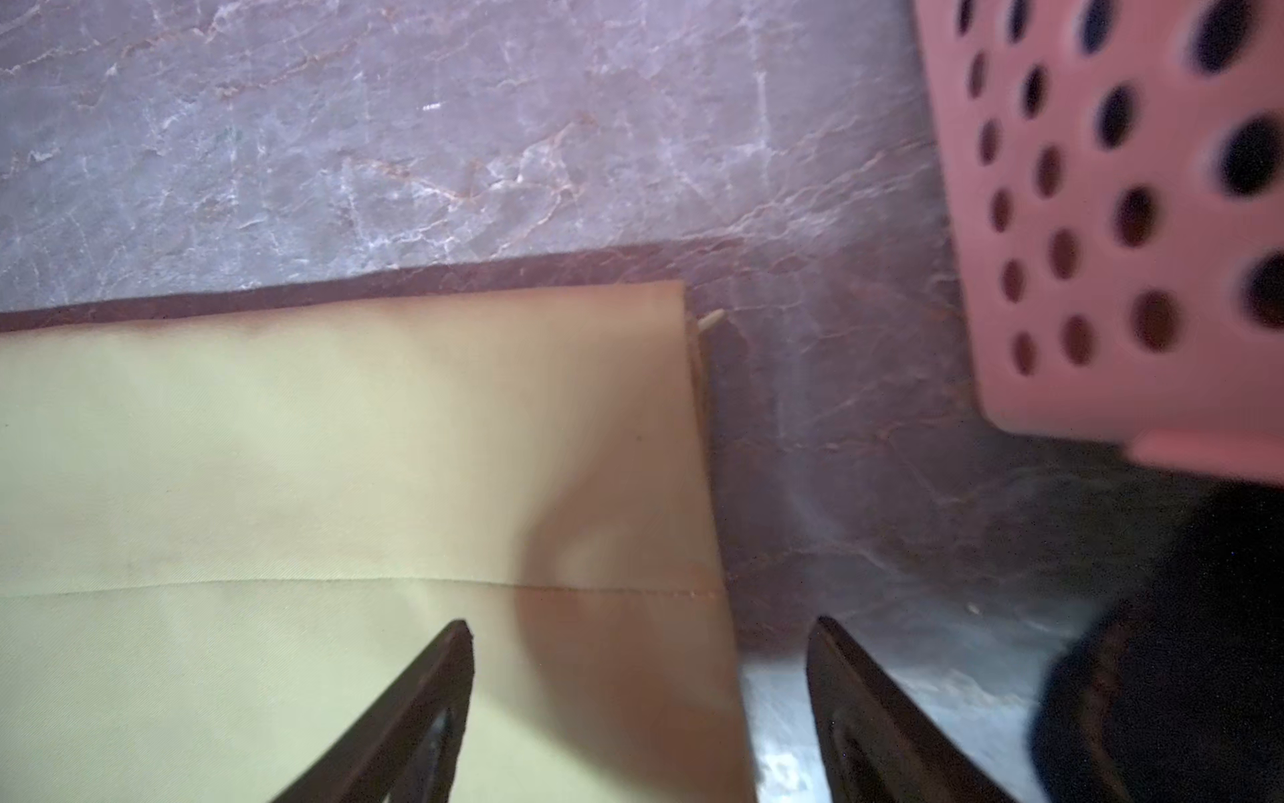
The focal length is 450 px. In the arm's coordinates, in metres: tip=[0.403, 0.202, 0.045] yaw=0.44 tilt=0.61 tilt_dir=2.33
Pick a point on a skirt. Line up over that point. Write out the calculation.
Skirt: at (313, 452)
Spot straight below the gripper: (649, 604)
Offset right in the picture ≈ -0.096 m
Offset up in the picture ≈ 0.038 m
Picture right, in the arm's axes = (cos(yaw), sin(yaw)) = (cos(0.44), sin(0.44)) = (0.905, 0.426)
Picture up, in the arm's axes = (-sin(yaw), cos(yaw)) = (-0.426, 0.905)
Move = offset right × picture right + offset up × picture up = -0.096 × (0.905, 0.426) + 0.038 × (-0.426, 0.905) = (-0.103, -0.007) m
Goal = tip + move = (0.403, 0.202) + (-0.103, -0.007) = (0.300, 0.195) m
Length of the move = √((-0.103)² + (-0.007)²) = 0.103 m
Already lined up (within 0.02 m)? 0.103 ≥ 0.02, so no
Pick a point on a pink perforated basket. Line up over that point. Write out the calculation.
Pink perforated basket: at (1112, 208)
Spot straight below the gripper: (649, 604)
Offset right in the picture ≈ 0.082 m
Offset up in the picture ≈ 0.074 m
Picture right, in the arm's axes = (cos(yaw), sin(yaw)) = (cos(0.44), sin(0.44)) = (0.905, 0.426)
Picture up, in the arm's axes = (-sin(yaw), cos(yaw)) = (-0.426, 0.905)
Move = offset right × picture right + offset up × picture up = 0.082 × (0.905, 0.426) + 0.074 × (-0.426, 0.905) = (0.043, 0.102) m
Goal = tip + move = (0.403, 0.202) + (0.043, 0.102) = (0.446, 0.304) m
Length of the move = √(0.043² + 0.102²) = 0.111 m
Already lined up (within 0.02 m)? 0.111 ≥ 0.02, so no
